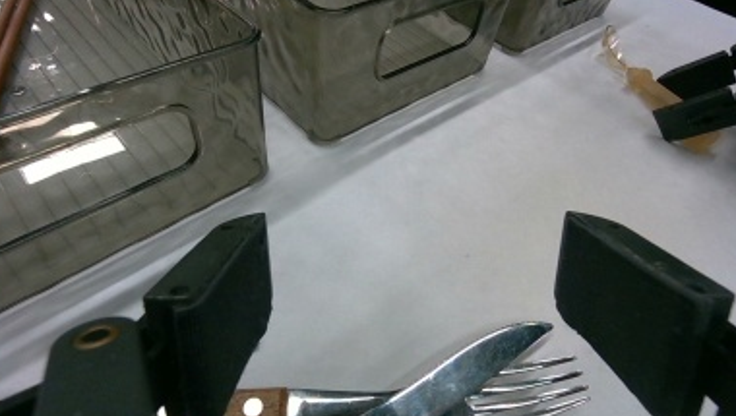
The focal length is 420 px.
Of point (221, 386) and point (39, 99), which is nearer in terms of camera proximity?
point (221, 386)

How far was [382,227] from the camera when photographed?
0.20 meters

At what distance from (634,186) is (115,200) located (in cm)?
26.4

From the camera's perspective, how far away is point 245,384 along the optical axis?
0.498 feet

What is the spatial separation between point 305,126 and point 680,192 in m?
0.22

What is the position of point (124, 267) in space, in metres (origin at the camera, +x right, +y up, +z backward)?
(-0.099, -0.025, -0.175)

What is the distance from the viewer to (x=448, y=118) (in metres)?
0.26

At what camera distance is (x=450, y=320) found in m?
0.18

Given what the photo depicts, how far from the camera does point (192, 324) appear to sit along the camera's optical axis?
0.06m

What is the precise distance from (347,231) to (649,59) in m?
0.32

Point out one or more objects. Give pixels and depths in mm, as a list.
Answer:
- steel knife (456,374): 157 mm
- spoon (649,88): 293 mm
- fork (541,403): 158 mm

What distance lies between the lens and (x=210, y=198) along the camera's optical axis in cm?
19.4

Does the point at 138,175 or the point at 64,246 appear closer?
the point at 64,246

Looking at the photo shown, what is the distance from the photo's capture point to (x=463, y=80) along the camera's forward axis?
290 millimetres

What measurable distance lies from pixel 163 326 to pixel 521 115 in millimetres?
259

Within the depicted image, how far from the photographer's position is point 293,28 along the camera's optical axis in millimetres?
193

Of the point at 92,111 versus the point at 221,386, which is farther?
the point at 92,111

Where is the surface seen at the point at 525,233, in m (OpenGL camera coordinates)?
(0.080, -0.013, -0.210)
